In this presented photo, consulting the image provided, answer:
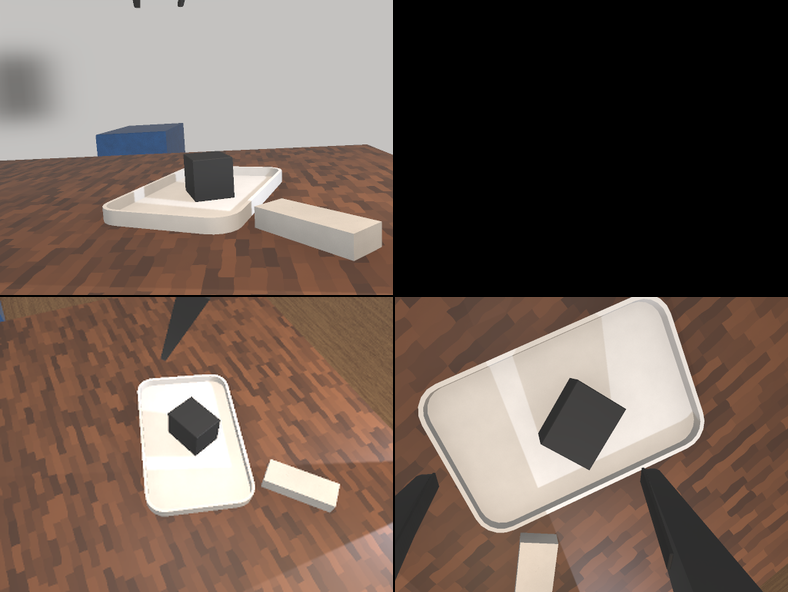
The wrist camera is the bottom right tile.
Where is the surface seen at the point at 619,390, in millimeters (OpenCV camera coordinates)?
(31, -59, 363)

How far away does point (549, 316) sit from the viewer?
0.335 meters

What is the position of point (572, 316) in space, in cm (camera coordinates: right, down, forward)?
(-1.9, -13.0, 34.0)

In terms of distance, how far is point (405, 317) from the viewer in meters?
0.310

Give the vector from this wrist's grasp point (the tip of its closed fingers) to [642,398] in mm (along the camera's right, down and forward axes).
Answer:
(73, -61, 263)

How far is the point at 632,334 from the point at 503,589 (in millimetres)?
325

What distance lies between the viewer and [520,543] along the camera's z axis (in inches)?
14.12

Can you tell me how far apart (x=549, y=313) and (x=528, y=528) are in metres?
0.234

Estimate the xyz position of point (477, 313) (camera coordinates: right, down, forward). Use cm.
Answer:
(-11.1, -12.7, 32.2)

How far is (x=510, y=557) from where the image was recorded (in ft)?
1.262

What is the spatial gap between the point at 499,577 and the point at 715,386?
333mm

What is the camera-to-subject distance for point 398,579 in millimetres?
364

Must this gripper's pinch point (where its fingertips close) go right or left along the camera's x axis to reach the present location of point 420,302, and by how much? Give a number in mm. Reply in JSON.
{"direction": "left", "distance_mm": 145}

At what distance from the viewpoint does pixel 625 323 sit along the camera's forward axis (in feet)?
1.145

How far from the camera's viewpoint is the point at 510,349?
13.19 inches

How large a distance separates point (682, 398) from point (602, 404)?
118mm

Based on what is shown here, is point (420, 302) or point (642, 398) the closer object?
point (420, 302)

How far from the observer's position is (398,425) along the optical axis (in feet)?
1.081

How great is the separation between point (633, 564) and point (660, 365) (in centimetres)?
24.2

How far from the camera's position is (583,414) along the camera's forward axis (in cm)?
30.5

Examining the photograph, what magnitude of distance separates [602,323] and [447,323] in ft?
0.499
